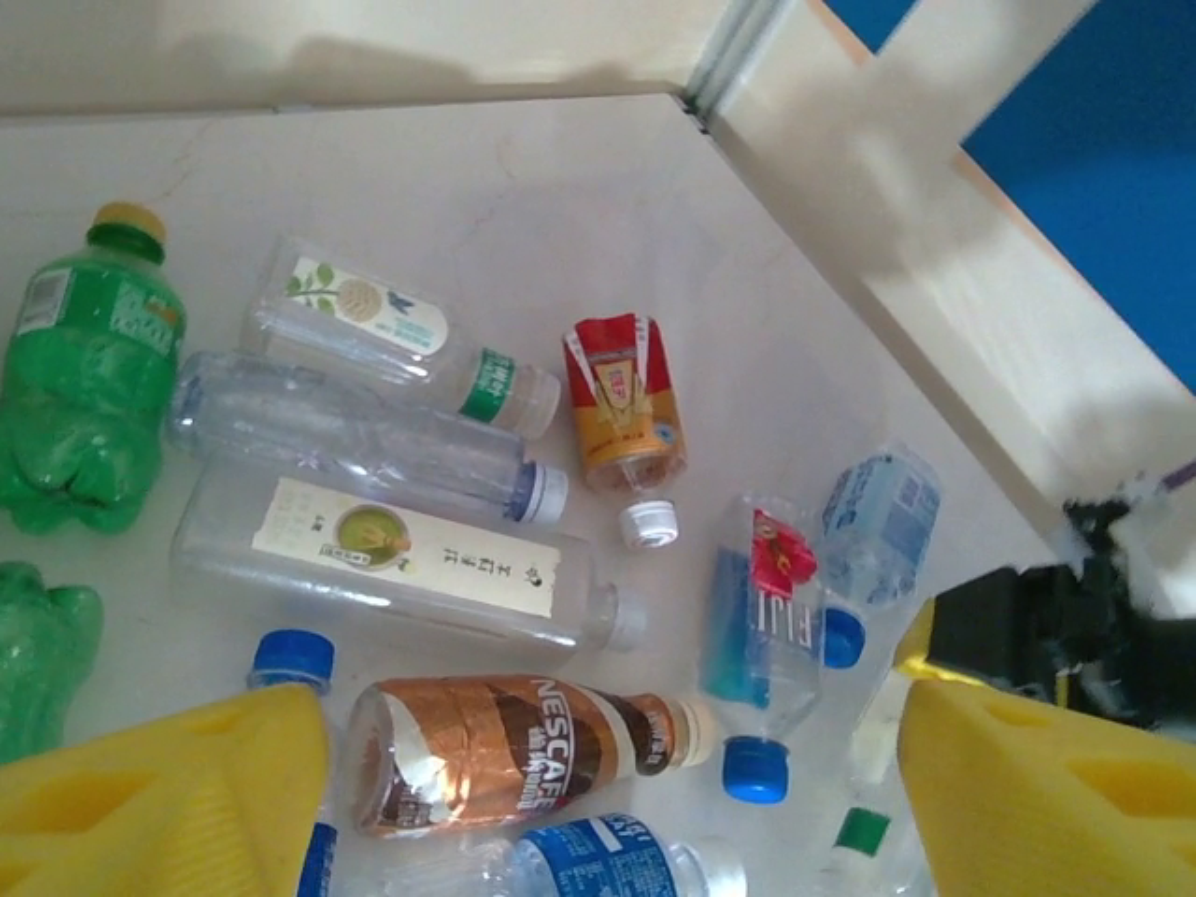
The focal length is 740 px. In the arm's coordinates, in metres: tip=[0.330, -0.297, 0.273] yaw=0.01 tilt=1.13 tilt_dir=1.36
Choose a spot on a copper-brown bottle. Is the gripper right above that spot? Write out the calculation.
Copper-brown bottle: at (533, 748)
Going straight down, the gripper lands: below the picture
Gap right in the picture ≈ 0.056 m
Gap up in the picture ≈ 0.047 m
Picture right, in the arm's axes = (cos(yaw), sin(yaw)) = (cos(0.01), sin(0.01)) = (1.000, 0.010)
Picture up, in the arm's axes = (-sin(yaw), cos(yaw)) = (-0.010, 1.000)
Move = gap right × picture right + gap up × picture up = 0.056 × (1.000, 0.010) + 0.047 × (-0.010, 1.000) = (0.056, 0.048) m
Target = tip + move = (0.330, -0.297) + (0.056, 0.048) = (0.386, -0.249) m
Distance to move = √(0.056² + 0.048²) = 0.074 m
Lined up (within 0.02 m)? 0.074 ≥ 0.02, so no
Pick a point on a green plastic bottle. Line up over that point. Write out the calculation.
Green plastic bottle: at (38, 645)
Going straight down, the gripper lands: below the picture
Gap right in the picture ≈ -0.116 m
Gap up in the picture ≈ 0.064 m
Picture right, in the arm's axes = (cos(yaw), sin(yaw)) = (cos(0.01), sin(0.01)) = (1.000, 0.010)
Picture up, in the arm's axes = (-sin(yaw), cos(yaw)) = (-0.010, 1.000)
Move = gap right × picture right + gap up × picture up = -0.116 × (1.000, 0.010) + 0.064 × (-0.010, 1.000) = (-0.117, 0.063) m
Target = tip + move = (0.330, -0.297) + (-0.117, 0.063) = (0.213, -0.234) m
Distance to move = √((-0.117)² + 0.063²) = 0.133 m
Lined up before the move (within 0.02 m)? 0.133 ≥ 0.02, so no
